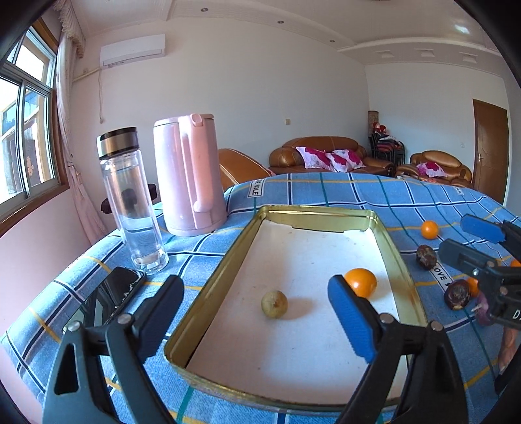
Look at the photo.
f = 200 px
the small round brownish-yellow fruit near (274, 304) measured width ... 1.0 in.
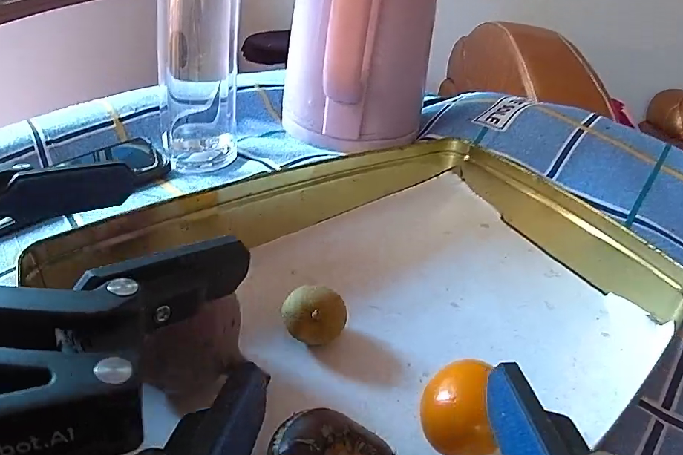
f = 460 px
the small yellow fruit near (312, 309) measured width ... 1.1 in.
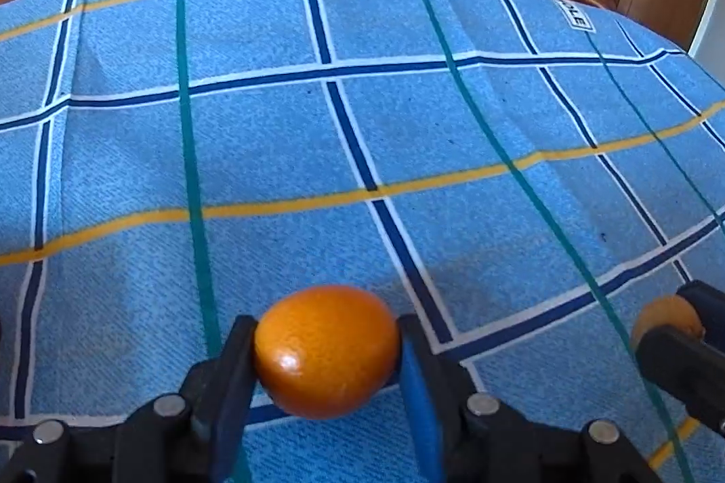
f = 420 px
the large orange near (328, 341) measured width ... 1.5 in.
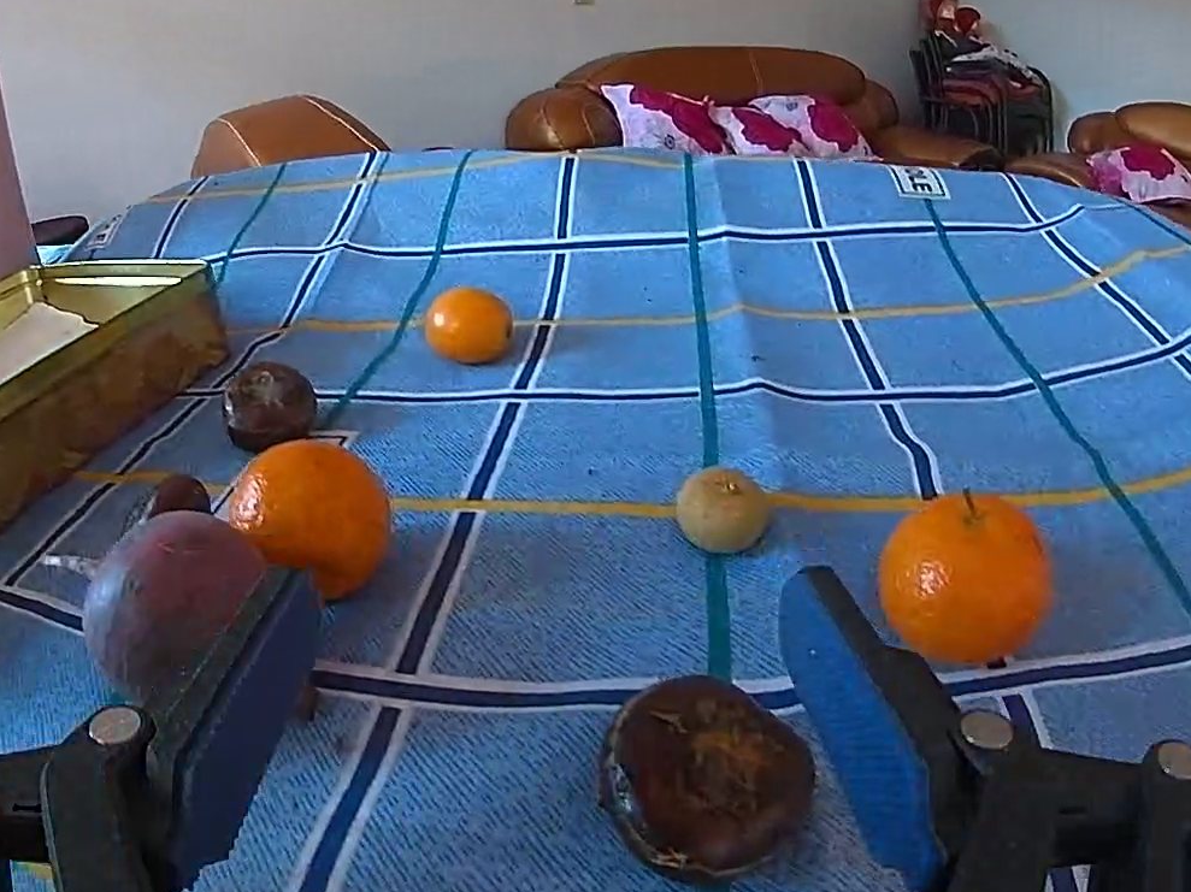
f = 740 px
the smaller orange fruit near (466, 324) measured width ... 1.6 in.
